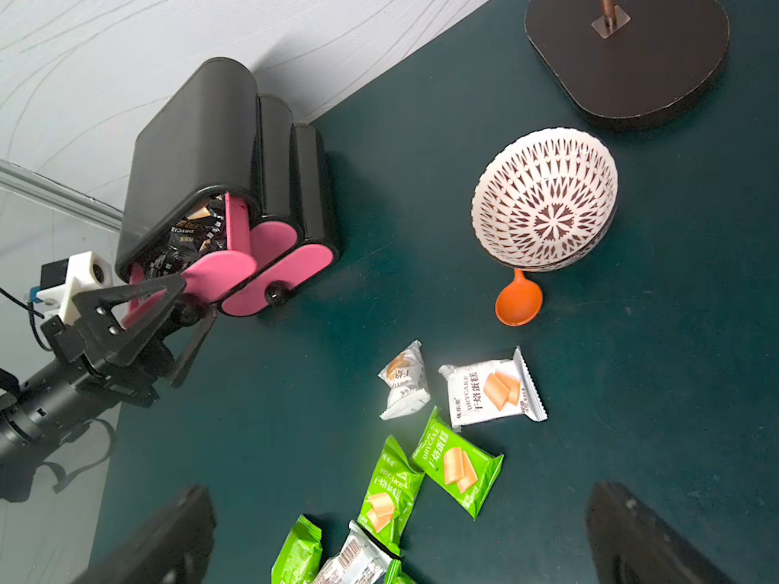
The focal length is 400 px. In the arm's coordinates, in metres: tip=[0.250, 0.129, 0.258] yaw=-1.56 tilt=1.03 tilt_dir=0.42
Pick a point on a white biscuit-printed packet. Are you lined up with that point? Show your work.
White biscuit-printed packet: at (492, 389)
Where the gripper would land if it went straight down: (587, 499)
Gap right in the picture ≈ -0.058 m
Gap up in the picture ≈ 0.079 m
Picture right, in the arm's axes = (cos(yaw), sin(yaw)) = (cos(-1.56), sin(-1.56)) = (0.011, -1.000)
Picture up, in the arm's axes = (-sin(yaw), cos(yaw)) = (1.000, 0.011)
Move = gap right × picture right + gap up × picture up = -0.058 × (0.011, -1.000) + 0.079 × (1.000, 0.011) = (0.078, 0.059) m
Target = tip + move = (0.250, 0.129) + (0.078, 0.059) = (0.328, 0.188) m
Distance to move = √(0.078² + 0.059²) = 0.098 m
Lined up (within 0.02 m)? 0.098 ≥ 0.02, so no
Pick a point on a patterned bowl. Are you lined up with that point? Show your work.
Patterned bowl: at (543, 203)
Where the gripper would land if it went straight down: (587, 499)
Gap right in the picture ≈ 0.009 m (measured in the arm's xy plane; from this camera angle, the point appears left of the landing spot)
Gap up in the picture ≈ 0.223 m
Picture right, in the arm's axes = (cos(yaw), sin(yaw)) = (cos(-1.56), sin(-1.56)) = (0.011, -1.000)
Picture up, in the arm's axes = (-sin(yaw), cos(yaw)) = (1.000, 0.011)
Move = gap right × picture right + gap up × picture up = 0.009 × (0.011, -1.000) + 0.223 × (1.000, 0.011) = (0.223, -0.007) m
Target = tip + move = (0.250, 0.129) + (0.223, -0.007) = (0.473, 0.122) m
Distance to move = √(0.223² + (-0.007)²) = 0.223 m
Lined up (within 0.02 m)? 0.223 ≥ 0.02, so no
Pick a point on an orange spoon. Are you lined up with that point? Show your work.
Orange spoon: at (520, 300)
Where the gripper would land if it went straight down: (587, 499)
Gap right in the picture ≈ -0.026 m
Gap up in the picture ≈ 0.149 m
Picture right, in the arm's axes = (cos(yaw), sin(yaw)) = (cos(-1.56), sin(-1.56)) = (0.011, -1.000)
Picture up, in the arm's axes = (-sin(yaw), cos(yaw)) = (1.000, 0.011)
Move = gap right × picture right + gap up × picture up = -0.026 × (0.011, -1.000) + 0.149 × (1.000, 0.011) = (0.149, 0.028) m
Target = tip + move = (0.250, 0.129) + (0.149, 0.028) = (0.399, 0.157) m
Distance to move = √(0.149² + 0.028²) = 0.152 m
Lined up (within 0.02 m)? 0.152 ≥ 0.02, so no
